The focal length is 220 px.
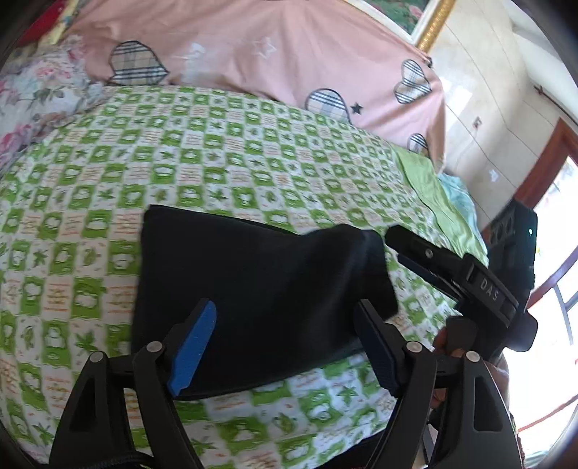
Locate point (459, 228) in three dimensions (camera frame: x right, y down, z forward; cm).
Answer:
(59.4, -4.8, 58.0)

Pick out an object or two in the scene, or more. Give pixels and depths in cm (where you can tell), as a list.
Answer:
- green-and-white checked bedsheet (217, 152): 35.5 cm
- black pants (260, 289)
- window (556, 253)

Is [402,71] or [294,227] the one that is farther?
[402,71]

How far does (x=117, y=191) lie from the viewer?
0.231 metres

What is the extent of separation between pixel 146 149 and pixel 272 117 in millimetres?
305

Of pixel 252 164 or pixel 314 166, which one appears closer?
pixel 252 164

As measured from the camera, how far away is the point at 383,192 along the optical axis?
489mm

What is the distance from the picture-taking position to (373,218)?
15.68 inches

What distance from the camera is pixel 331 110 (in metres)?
0.586

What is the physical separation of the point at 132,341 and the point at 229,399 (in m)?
0.092

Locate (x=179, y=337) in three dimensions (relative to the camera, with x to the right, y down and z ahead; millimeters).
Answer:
(-43, 39, 78)

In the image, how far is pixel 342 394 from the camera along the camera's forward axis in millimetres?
190

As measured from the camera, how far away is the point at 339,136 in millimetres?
557

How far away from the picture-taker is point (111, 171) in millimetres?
240

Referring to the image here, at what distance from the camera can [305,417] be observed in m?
0.159

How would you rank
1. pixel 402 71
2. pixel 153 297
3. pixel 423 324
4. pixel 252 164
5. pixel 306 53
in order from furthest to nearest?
pixel 402 71
pixel 306 53
pixel 252 164
pixel 423 324
pixel 153 297

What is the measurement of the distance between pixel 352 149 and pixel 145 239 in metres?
0.555

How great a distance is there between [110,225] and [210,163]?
0.616 feet
